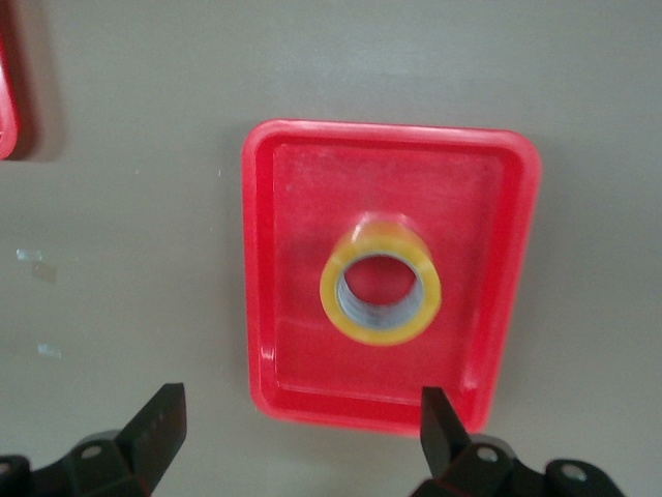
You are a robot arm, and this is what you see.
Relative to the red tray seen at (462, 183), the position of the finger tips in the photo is lower.
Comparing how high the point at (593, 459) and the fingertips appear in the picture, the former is lower.
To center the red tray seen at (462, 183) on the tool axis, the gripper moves 5.3 in right and 3.8 in up.
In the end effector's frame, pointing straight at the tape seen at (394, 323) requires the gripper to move down.
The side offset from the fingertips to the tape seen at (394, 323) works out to 2.8 in right.
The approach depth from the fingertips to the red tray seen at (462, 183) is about 8.9 in.
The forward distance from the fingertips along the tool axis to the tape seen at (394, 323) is 8.8 in.
